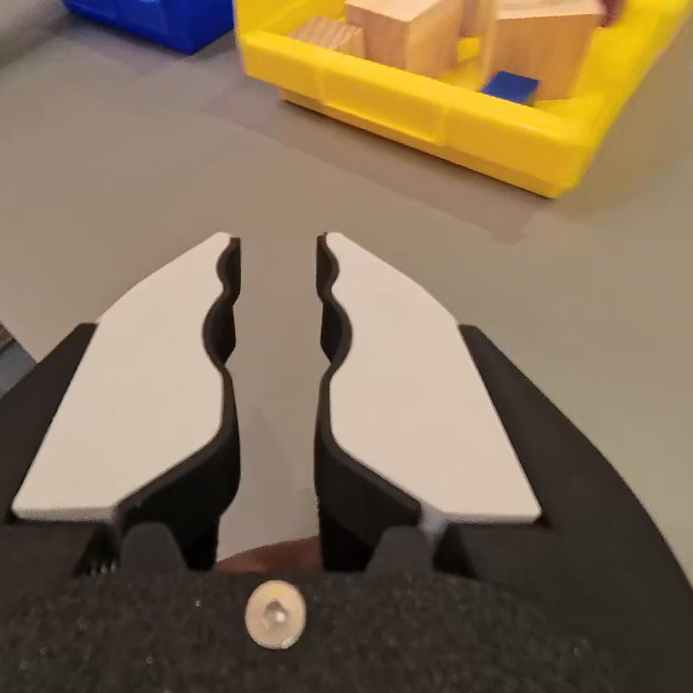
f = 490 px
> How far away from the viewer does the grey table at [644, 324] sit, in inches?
around 8.8 in
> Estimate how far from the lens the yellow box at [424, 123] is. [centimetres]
around 24.1 cm
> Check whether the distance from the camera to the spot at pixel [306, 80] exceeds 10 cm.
yes
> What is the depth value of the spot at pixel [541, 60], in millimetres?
around 274 mm
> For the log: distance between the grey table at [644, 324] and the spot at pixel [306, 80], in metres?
around 0.207 m
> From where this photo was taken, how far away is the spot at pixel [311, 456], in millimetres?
around 198 mm
